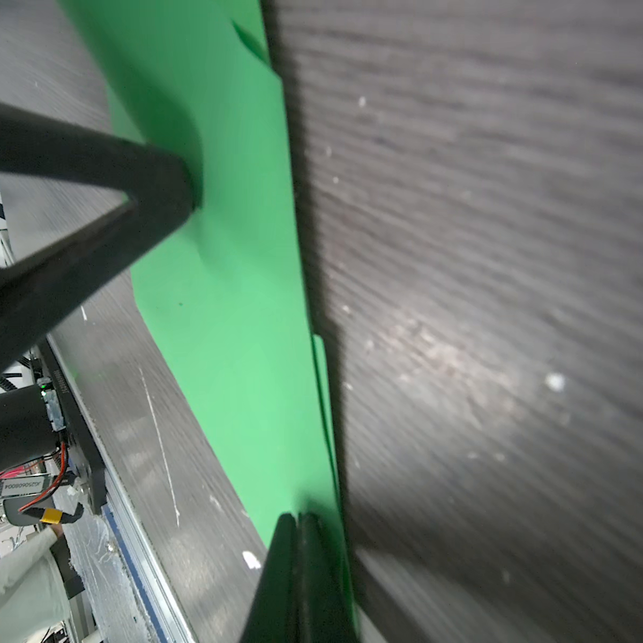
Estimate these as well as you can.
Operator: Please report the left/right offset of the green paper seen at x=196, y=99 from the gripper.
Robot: 2.4 centimetres to the left
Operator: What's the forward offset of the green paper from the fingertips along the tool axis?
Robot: ~3.6 centimetres
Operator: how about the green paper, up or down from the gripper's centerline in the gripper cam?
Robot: up
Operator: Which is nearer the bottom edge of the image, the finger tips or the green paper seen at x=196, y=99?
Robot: the finger tips
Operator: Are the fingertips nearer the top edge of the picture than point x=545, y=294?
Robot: no
